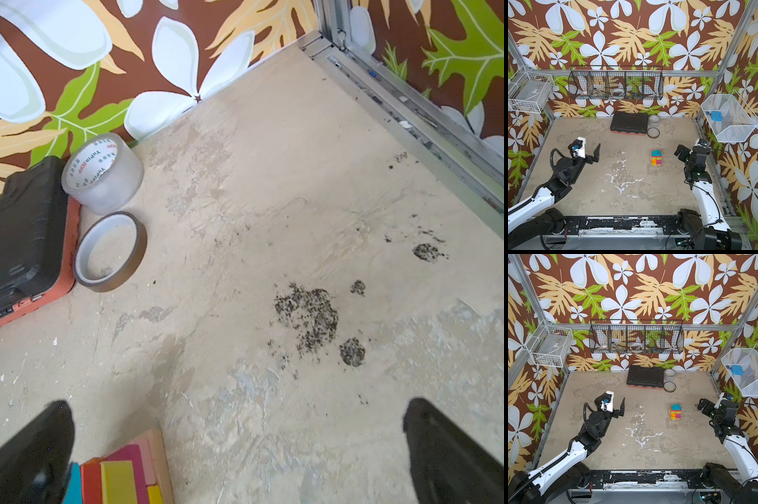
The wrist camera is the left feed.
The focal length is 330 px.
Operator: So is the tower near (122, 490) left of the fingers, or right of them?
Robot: left
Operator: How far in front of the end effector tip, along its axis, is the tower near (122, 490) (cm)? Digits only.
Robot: 5.6
